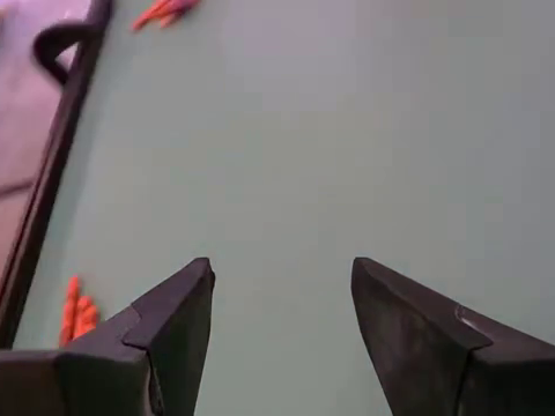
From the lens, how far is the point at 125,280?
0.888 feet

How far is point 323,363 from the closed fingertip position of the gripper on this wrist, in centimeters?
10.5

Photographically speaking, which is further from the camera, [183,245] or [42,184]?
[42,184]

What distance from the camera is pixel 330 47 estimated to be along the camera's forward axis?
1.006 ft

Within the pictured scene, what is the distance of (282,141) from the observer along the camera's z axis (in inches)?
10.92

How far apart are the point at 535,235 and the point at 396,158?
3.25 inches

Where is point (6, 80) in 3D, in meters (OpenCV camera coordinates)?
(-1.781, -0.841, 2.311)

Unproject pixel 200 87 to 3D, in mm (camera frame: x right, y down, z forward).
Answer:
(-73, -113, 348)

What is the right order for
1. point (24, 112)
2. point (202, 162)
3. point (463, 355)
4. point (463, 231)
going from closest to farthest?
point (463, 355)
point (463, 231)
point (202, 162)
point (24, 112)

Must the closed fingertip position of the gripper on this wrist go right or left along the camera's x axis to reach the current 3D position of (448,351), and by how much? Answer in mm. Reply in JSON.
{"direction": "right", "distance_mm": 28}

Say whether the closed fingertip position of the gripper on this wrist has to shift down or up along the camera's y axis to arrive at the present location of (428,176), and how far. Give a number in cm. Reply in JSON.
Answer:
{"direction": "up", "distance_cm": 3.9}

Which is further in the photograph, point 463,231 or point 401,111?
point 401,111

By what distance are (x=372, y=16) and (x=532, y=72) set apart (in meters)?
0.127

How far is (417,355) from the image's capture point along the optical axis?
0.244 ft

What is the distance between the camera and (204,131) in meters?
0.317

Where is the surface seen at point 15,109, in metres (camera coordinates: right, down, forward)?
(-1.533, -0.580, 2.064)

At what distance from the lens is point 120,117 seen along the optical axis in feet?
1.235

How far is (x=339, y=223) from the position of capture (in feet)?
0.751

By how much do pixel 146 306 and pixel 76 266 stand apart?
267mm

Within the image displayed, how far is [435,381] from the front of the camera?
6.9cm

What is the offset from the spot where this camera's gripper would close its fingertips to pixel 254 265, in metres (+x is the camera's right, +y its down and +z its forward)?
(-0.016, 0.016, 0.127)

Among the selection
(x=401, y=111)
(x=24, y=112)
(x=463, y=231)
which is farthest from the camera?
(x=24, y=112)

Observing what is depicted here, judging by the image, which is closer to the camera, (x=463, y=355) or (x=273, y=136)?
(x=463, y=355)

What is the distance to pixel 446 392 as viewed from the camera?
2.60 inches

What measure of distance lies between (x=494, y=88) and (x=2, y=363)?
0.268 meters

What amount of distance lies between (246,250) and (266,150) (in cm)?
7.9
